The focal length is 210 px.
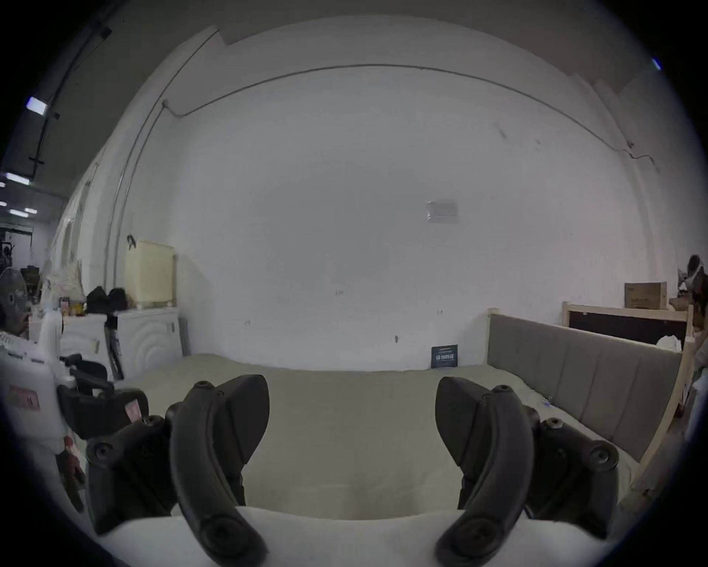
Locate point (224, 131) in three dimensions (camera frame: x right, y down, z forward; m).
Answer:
(-1.212, -1.427, 1.371)

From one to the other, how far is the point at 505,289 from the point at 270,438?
4.900 feet

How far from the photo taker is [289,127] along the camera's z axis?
1.31 metres

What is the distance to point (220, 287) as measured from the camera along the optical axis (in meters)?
1.31

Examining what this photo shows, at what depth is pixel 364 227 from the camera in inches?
48.86

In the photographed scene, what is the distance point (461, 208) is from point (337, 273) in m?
0.91

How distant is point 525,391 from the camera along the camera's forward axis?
594 millimetres

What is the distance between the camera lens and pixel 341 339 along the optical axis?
1231mm

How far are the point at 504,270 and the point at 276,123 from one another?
2.06 m

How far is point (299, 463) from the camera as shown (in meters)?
0.42

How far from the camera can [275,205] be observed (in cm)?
128.9

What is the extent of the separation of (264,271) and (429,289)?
1.04m

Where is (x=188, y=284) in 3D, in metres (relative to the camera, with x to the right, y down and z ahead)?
(-1.315, 0.000, 1.334)

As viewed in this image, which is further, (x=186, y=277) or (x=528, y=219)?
(x=186, y=277)

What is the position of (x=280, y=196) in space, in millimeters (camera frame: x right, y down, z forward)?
(-500, -590, 1289)

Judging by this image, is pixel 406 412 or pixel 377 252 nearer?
pixel 406 412

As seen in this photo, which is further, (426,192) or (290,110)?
(290,110)

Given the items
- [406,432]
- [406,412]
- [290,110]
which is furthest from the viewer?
[290,110]

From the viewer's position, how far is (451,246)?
47.25 inches

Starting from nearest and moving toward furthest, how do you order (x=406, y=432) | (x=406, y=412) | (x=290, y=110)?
(x=406, y=432) → (x=406, y=412) → (x=290, y=110)

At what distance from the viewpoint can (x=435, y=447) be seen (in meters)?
0.46

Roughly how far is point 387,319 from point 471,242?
72.3 centimetres

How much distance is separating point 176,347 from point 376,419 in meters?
1.47
